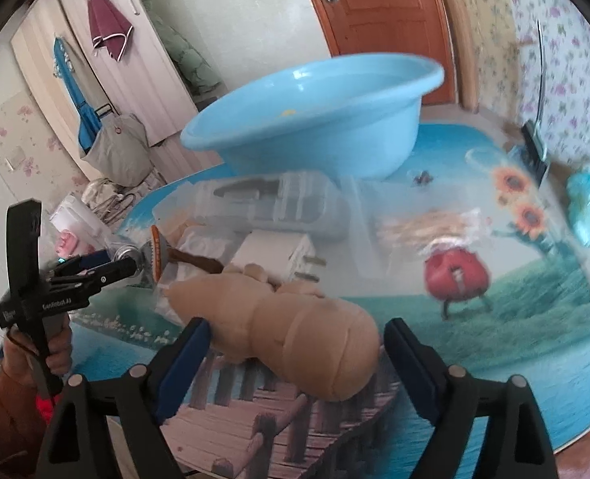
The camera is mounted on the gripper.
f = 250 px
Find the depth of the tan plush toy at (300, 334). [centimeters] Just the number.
9.0

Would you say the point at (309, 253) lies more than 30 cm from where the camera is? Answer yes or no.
No

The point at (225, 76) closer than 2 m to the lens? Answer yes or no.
Yes

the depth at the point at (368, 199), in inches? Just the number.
6.0

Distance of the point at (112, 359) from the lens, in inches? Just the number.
6.4

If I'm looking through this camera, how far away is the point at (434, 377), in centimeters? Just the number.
6.2

